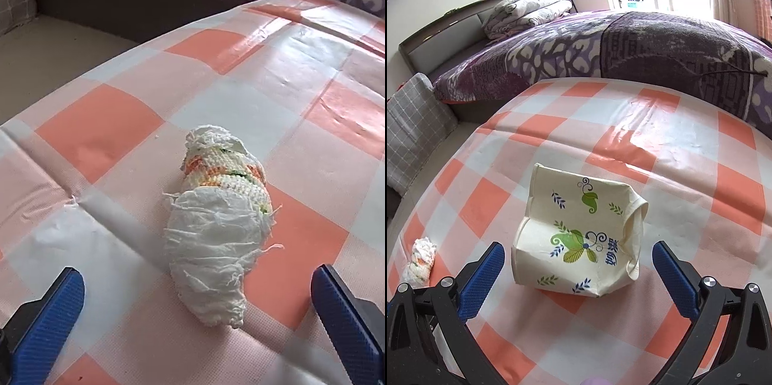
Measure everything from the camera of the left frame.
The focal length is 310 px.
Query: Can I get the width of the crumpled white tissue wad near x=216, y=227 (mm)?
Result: roughly 36 mm
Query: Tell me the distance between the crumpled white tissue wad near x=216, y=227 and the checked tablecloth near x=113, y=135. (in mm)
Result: roughly 87 mm
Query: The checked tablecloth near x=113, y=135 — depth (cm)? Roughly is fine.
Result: roughly 16 cm
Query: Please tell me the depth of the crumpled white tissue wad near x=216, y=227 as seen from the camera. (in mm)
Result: roughly 105 mm
